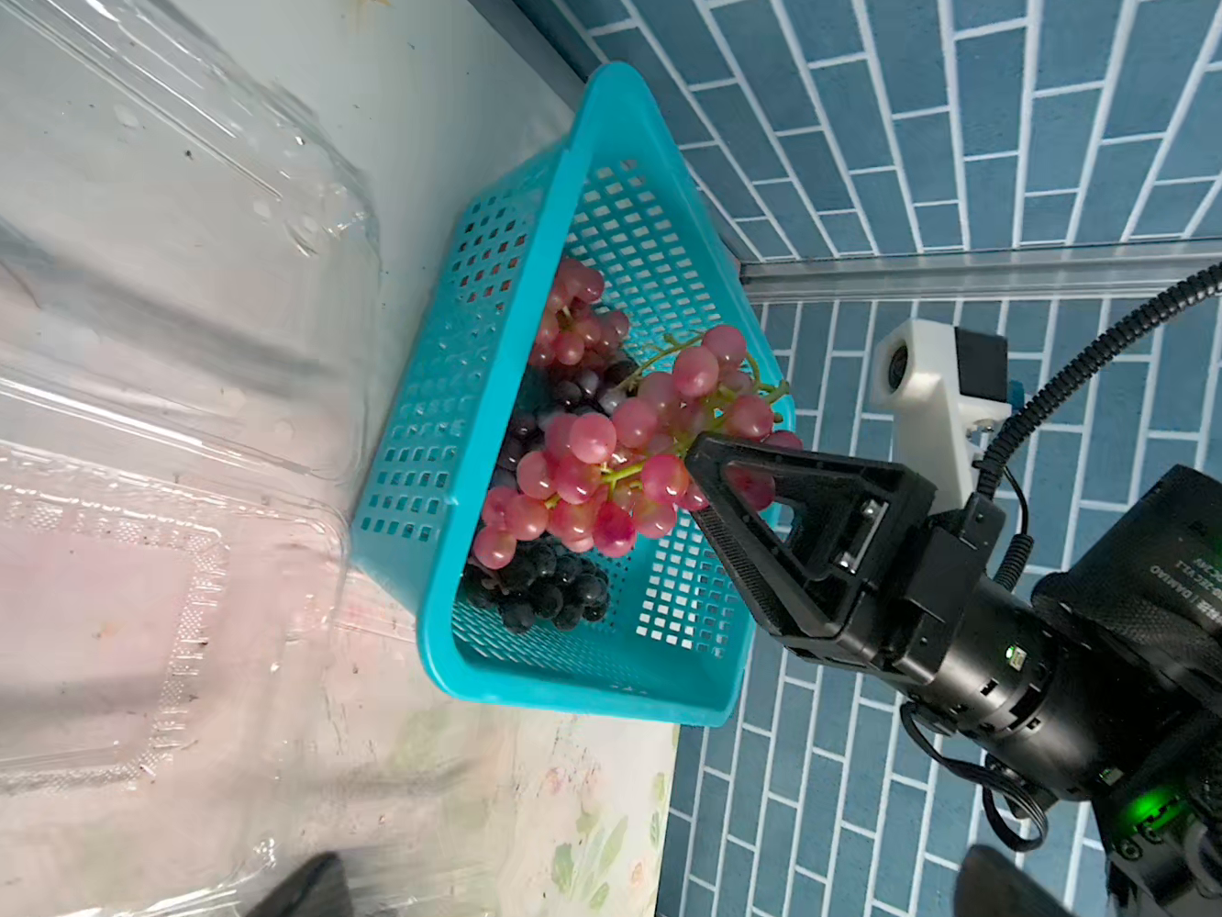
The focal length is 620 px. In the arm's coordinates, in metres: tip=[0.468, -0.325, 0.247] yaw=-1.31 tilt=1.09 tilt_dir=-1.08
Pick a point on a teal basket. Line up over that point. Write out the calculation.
Teal basket: at (607, 202)
Spot straight below the gripper: (32, 579)
Offset right in the picture ≈ 0.237 m
Offset up in the picture ≈ 0.133 m
Picture right, in the arm's axes = (cos(yaw), sin(yaw)) = (cos(-1.31), sin(-1.31)) = (0.258, -0.966)
Picture up, in the arm's axes = (-sin(yaw), cos(yaw)) = (0.966, 0.258)
Move = offset right × picture right + offset up × picture up = 0.237 × (0.258, -0.966) + 0.133 × (0.966, 0.258) = (0.190, -0.195) m
Target = tip + move = (0.468, -0.325) + (0.190, -0.195) = (0.658, -0.520) m
Distance to move = √(0.190² + (-0.195)²) = 0.272 m
Lined up before the move (within 0.02 m)? 0.272 ≥ 0.02, so no
